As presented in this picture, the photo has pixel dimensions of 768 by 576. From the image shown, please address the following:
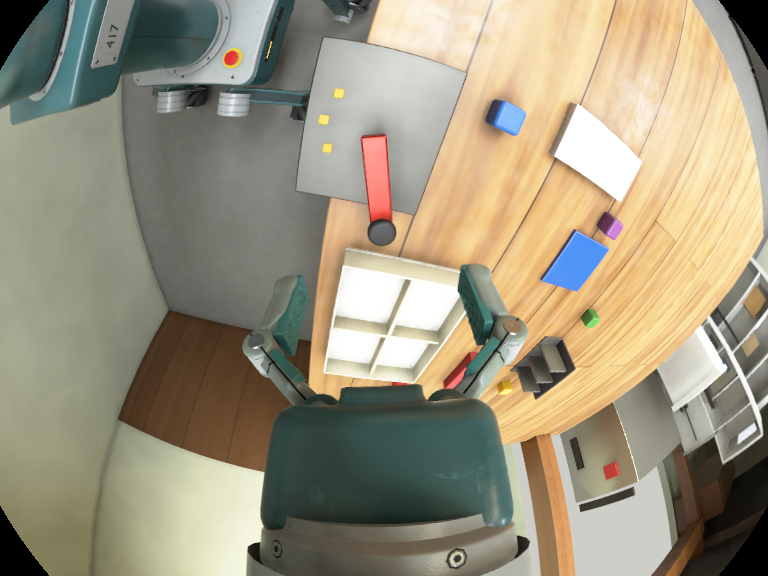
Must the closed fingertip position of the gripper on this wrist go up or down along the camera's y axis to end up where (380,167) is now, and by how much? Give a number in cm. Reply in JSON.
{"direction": "up", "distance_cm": 10.1}

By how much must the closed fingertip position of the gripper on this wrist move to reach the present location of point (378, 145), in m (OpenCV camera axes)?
(-0.004, -0.116, 0.082)

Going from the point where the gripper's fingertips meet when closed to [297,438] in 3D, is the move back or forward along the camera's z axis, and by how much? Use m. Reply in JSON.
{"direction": "back", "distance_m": 0.069}

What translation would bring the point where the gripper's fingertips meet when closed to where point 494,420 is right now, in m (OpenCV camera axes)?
(0.027, 0.034, -0.067)

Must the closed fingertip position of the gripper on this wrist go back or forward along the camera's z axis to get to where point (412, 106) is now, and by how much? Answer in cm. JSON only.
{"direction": "forward", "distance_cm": 9.1}

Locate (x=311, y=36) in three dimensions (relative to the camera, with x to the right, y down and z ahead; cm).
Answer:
(-24.9, -86.2, 59.7)

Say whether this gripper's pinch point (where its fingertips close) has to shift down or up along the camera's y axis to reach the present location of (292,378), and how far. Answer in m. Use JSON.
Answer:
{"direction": "down", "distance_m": 0.032}

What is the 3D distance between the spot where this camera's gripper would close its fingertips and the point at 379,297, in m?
0.267

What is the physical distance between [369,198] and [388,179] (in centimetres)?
2.6

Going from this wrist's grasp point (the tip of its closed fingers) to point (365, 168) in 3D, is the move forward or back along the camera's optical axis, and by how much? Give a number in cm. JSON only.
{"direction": "forward", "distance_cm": 9.6}

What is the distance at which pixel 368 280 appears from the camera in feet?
1.192

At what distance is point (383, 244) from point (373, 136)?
0.101m

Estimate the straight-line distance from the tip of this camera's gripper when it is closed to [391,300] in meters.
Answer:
0.272

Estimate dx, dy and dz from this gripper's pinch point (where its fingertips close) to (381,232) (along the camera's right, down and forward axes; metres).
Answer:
(-0.001, -0.048, 0.123)

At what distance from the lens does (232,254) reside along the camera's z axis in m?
1.224

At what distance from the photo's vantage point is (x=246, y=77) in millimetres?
372

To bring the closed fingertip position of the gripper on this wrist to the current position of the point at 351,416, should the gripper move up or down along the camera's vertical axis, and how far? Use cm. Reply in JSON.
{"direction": "down", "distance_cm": 3.3}

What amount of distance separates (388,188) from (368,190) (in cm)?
1.8

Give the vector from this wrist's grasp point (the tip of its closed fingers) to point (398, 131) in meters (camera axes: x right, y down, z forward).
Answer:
(0.015, -0.149, 0.109)

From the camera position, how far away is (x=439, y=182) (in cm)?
27.5
